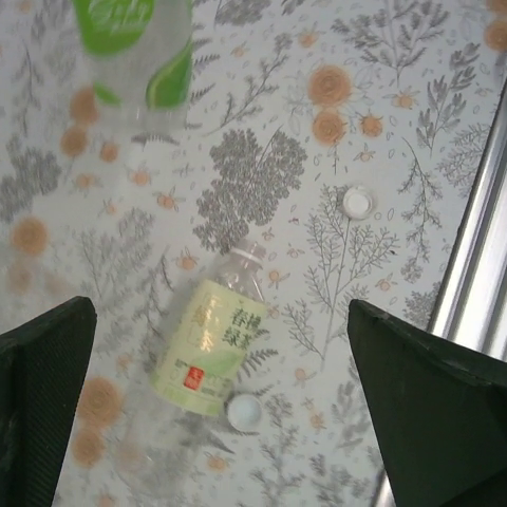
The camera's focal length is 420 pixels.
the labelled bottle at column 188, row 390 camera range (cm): 31.6
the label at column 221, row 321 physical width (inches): 2.3
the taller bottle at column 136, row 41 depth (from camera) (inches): 8.2
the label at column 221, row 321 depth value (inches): 12.8
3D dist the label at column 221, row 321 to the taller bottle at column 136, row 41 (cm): 20.3
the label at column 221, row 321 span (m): 0.097
